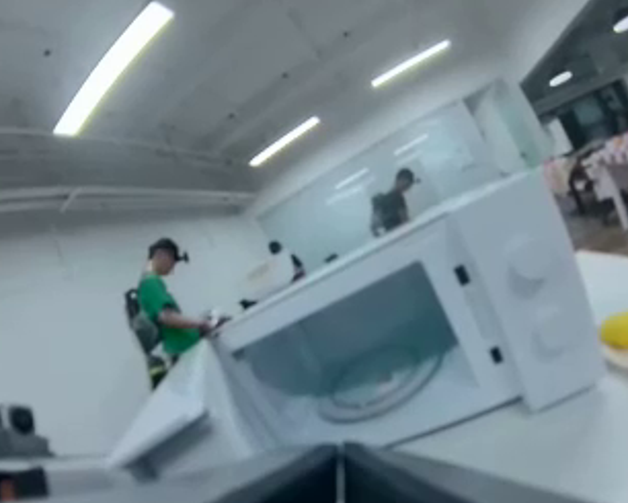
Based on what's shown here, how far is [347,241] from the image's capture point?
5.427 meters

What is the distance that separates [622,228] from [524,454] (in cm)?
318.2

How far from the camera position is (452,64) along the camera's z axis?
15.068 ft

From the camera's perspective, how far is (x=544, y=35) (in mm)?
2973

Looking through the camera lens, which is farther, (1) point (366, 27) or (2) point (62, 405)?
(1) point (366, 27)

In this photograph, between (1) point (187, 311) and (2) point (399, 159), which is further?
(2) point (399, 159)

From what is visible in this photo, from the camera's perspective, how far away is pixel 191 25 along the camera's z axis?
2782 millimetres

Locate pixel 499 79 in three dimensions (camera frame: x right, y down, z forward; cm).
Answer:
(304.3, -301.1, 441.9)

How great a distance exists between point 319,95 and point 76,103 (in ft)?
13.722

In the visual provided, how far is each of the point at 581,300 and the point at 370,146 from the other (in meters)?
5.332

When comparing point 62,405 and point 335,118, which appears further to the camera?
point 335,118

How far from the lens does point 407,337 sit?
547mm

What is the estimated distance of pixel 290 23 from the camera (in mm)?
3444

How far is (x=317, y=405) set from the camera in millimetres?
498

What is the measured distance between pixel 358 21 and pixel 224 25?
1973 millimetres

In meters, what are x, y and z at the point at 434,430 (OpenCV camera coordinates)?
(0.157, 0.234, 0.345)

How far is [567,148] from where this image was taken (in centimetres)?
265.3

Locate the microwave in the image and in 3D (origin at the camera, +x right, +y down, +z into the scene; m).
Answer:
[423, 302], at (0.196, 0.089, 0.522)
